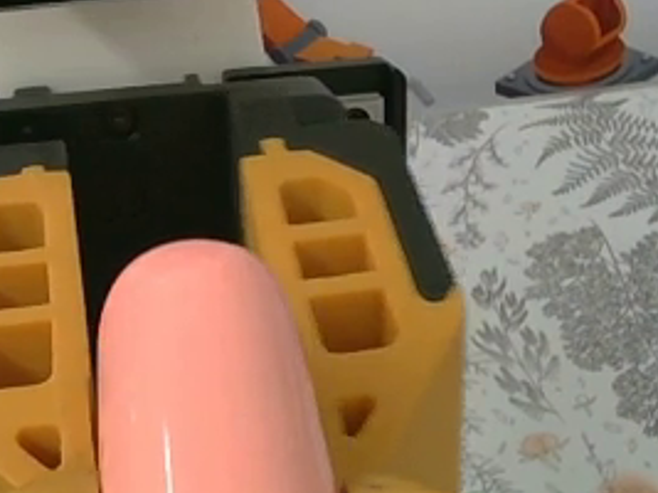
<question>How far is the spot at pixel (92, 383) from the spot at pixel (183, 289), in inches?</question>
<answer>About 1in</answer>
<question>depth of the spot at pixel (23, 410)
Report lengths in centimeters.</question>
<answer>About 11cm</answer>
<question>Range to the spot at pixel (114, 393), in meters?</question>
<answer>About 0.09m</answer>
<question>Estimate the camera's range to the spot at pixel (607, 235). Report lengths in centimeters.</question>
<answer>About 57cm</answer>
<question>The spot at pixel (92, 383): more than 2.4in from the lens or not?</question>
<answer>Yes</answer>
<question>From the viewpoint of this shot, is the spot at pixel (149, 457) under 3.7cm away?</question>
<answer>No</answer>
